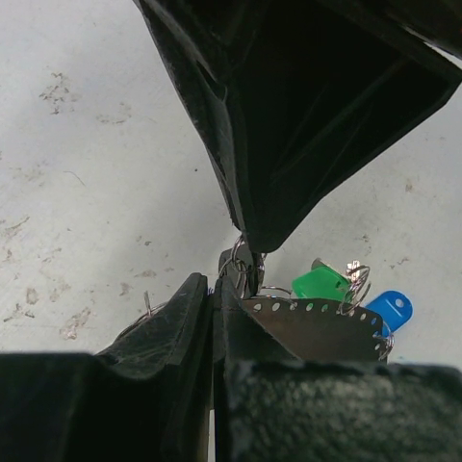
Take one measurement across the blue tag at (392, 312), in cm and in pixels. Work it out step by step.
Real size ≈ 2.2 cm
Endpoints: (381, 295), (401, 325)
Size in pixels = √((401 - 381)² + (325 - 295)²) = 36 px
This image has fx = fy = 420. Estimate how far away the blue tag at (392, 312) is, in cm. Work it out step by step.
Distance from the camera = focal length · real size / size in pixels = 420 · 2.2 / 36 = 25.7 cm
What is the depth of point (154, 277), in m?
0.260
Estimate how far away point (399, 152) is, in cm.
30.9
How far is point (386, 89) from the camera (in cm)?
10.9
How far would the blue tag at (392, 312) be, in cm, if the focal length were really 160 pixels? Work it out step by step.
Distance from the camera = focal length · real size / size in pixels = 160 · 2.2 / 36 = 9.8 cm
